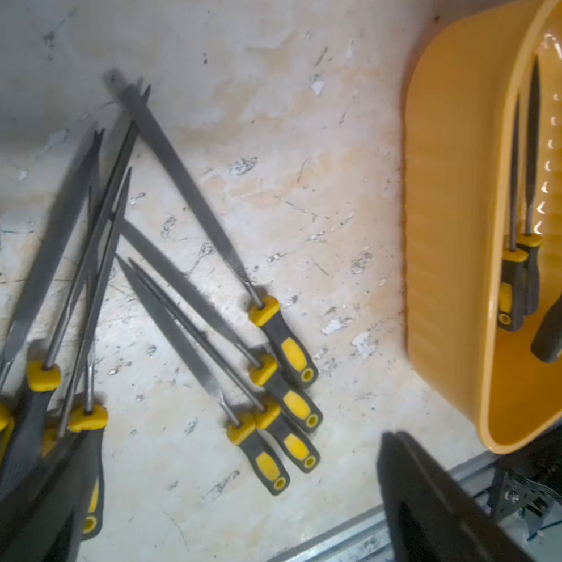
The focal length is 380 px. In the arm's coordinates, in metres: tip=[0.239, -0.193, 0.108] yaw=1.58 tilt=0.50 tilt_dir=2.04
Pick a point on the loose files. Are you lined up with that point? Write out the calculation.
Loose files: at (183, 180)
Where the gripper would land: (156, 300)
Error right in the image ≈ 0.014 m
Error up in the image ≈ 0.052 m
Image right, in the arm's axes = (cos(yaw), sin(yaw)) = (cos(1.58), sin(1.58)) = (-0.009, 1.000)
Image up, in the arm's axes = (-sin(yaw), cos(yaw)) = (-1.000, -0.009)
Move = error right * image right + error up * image up = 0.014 * (-0.009, 1.000) + 0.052 * (-1.000, -0.009) = (-0.052, 0.014) m
New position = tip + move = (0.239, -0.193) + (-0.052, 0.014) = (0.187, -0.179) m
Length of the move = sqrt((-0.052)^2 + 0.014^2) = 0.054 m
Lined up (within 0.02 m)? 0.054 >= 0.02, so no
